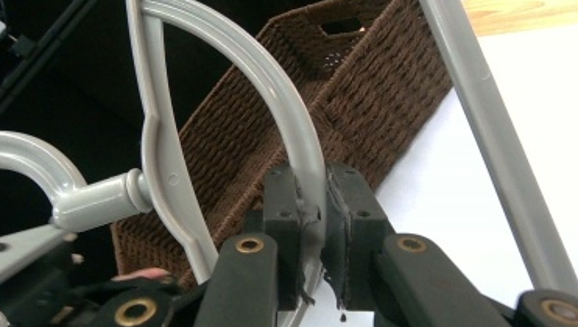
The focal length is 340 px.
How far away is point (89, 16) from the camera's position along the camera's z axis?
3.005ft

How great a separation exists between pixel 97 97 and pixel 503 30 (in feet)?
3.18

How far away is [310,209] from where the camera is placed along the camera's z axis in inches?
3.71

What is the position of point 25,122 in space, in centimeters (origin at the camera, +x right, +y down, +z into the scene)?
(-68.9, -10.8, 86.6)

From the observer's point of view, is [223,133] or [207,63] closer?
[223,133]

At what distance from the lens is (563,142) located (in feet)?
0.81

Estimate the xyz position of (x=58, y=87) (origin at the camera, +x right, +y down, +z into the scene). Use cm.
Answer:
(-62.1, -20.4, 89.7)

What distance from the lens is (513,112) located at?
28.7cm

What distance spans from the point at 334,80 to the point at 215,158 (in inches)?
10.99

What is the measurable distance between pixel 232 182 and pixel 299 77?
0.20m

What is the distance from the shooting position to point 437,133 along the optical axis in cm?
32.8

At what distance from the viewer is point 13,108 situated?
2.786ft

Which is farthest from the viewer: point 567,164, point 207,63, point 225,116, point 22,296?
point 207,63

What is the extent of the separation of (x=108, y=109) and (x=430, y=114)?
3.015 ft

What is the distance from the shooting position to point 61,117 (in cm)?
90.8

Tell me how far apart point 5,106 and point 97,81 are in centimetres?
22.3

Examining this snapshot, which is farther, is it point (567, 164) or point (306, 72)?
point (306, 72)

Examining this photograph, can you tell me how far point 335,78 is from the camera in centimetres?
27.4

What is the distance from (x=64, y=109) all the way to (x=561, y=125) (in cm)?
105.2

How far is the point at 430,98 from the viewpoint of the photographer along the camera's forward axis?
334mm

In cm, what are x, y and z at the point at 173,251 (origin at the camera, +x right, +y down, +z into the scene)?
(-16.9, 12.9, 48.8)

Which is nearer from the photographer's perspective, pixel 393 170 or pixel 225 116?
pixel 393 170

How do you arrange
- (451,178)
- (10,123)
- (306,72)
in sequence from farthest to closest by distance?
(10,123) → (306,72) → (451,178)
